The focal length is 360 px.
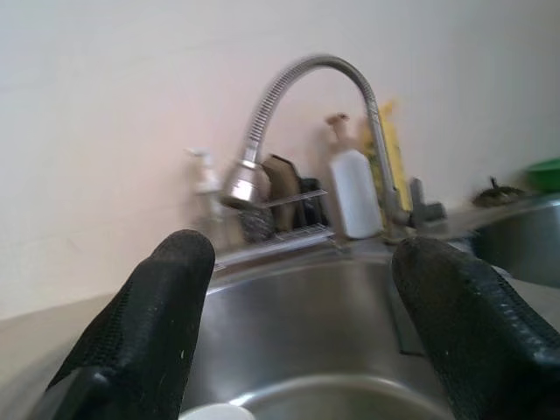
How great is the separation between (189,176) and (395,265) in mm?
512

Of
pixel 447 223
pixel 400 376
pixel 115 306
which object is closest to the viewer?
pixel 115 306

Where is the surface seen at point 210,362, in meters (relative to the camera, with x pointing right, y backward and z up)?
(-0.093, -0.462, -0.198)

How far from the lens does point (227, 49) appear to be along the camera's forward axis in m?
0.575

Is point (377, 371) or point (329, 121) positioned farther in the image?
point (329, 121)

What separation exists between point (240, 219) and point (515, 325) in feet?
1.603

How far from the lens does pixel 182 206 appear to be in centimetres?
58.0

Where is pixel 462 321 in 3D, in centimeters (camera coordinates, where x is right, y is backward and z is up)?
(3.6, -7.1, -2.2)

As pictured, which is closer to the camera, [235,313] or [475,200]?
[235,313]

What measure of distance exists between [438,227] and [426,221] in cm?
3.4

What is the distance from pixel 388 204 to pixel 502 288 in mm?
441

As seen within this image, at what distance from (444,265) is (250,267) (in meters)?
0.462

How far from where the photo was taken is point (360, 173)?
0.543 m

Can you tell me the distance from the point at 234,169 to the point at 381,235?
0.913ft

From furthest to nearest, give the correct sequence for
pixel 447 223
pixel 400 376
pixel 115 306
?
1. pixel 447 223
2. pixel 400 376
3. pixel 115 306

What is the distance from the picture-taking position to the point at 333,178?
55.1 cm

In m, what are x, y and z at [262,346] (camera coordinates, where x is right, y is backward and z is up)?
(-0.028, -0.495, -0.189)

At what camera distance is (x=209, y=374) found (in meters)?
0.457

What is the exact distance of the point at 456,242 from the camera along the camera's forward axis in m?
0.447

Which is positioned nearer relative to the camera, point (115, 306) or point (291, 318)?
point (115, 306)

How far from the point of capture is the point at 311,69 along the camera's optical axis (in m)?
0.423

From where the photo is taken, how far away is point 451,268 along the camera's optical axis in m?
0.075

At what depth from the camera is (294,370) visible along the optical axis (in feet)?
1.641
